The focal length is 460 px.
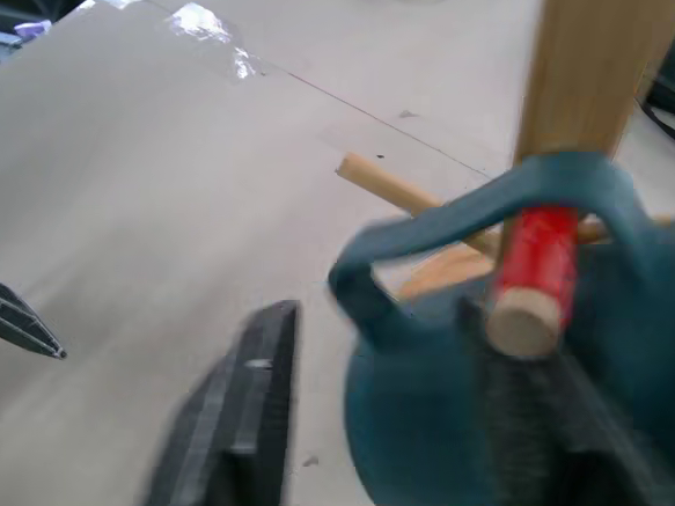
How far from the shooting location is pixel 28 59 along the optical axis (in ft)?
1.622

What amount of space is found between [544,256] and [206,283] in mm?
269

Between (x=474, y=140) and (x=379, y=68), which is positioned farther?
(x=379, y=68)

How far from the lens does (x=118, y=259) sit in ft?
1.093

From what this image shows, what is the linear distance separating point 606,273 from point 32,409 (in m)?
0.340

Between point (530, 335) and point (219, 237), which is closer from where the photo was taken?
point (530, 335)

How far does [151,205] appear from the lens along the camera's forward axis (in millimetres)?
352

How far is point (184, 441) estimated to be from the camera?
0.063 meters

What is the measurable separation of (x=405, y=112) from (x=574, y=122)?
27.7cm

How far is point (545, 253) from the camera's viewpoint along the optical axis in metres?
0.068

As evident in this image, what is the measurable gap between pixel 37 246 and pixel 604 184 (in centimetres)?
40.1

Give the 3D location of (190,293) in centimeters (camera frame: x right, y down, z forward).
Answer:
(-9.9, 2.8, 30.7)

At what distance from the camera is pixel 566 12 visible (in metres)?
0.072

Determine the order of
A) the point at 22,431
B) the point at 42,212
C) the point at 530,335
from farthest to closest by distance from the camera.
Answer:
the point at 42,212 > the point at 22,431 > the point at 530,335

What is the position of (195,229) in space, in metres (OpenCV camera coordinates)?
(-0.104, -0.017, 0.332)

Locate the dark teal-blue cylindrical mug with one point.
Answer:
[420, 431]

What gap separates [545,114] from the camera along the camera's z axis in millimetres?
84

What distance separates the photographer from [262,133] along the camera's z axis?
1.209 feet
